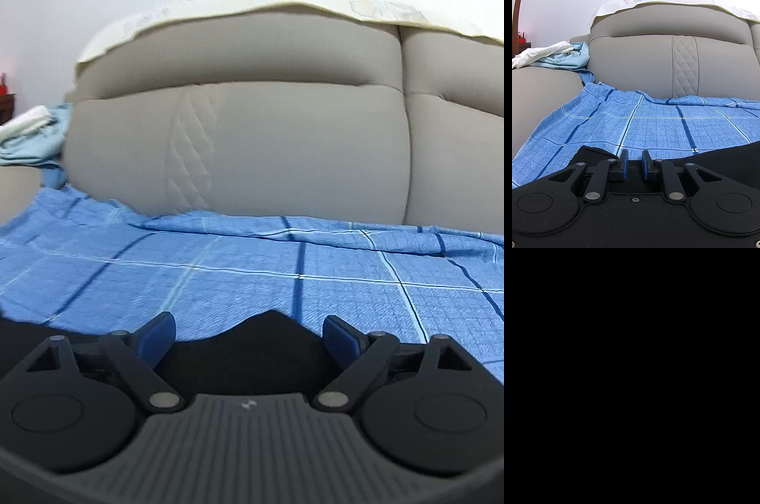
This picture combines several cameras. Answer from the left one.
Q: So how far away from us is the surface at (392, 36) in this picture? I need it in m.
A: 0.375
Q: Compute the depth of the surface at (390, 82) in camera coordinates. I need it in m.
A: 0.403
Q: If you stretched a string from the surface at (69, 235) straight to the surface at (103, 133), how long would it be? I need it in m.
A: 0.230
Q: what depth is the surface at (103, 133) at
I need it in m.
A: 0.481
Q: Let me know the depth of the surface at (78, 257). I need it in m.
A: 0.321
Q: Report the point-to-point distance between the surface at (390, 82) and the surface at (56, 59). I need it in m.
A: 1.167
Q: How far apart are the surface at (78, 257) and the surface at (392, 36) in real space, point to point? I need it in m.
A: 0.639
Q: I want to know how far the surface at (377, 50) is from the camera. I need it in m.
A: 0.383
